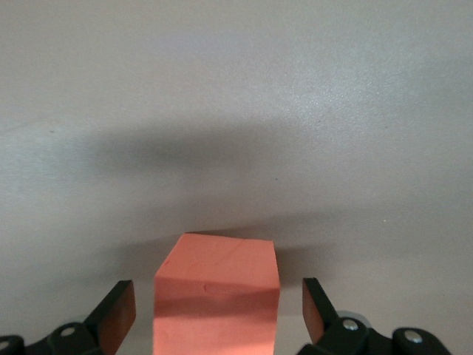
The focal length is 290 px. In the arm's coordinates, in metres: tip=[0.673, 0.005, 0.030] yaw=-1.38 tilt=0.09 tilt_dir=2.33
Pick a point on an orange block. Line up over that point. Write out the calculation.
Orange block: at (217, 282)
Spot straight below the gripper: (219, 282)
Gap right in the picture ≈ 0.002 m
Gap up in the picture ≈ 0.013 m
Picture right, in the arm's axes = (cos(yaw), sin(yaw)) = (cos(-1.38), sin(-1.38)) = (0.190, -0.982)
Picture up, in the arm's axes = (-sin(yaw), cos(yaw)) = (0.982, 0.190)
Move = gap right × picture right + gap up × picture up = 0.002 × (0.190, -0.982) + 0.013 × (0.982, 0.190) = (0.013, 0.001) m
New position = tip + move = (0.673, 0.005) + (0.013, 0.001) = (0.686, 0.006) m
Length of the move = √(0.013² + 0.001²) = 0.013 m
Lined up before moving (within 0.02 m)? 0.013 < 0.02, so yes
